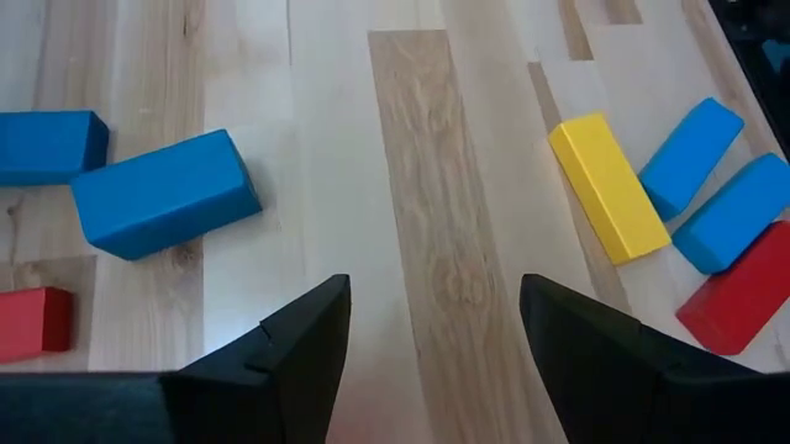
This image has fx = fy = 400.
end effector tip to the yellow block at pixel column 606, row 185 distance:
0.128 m
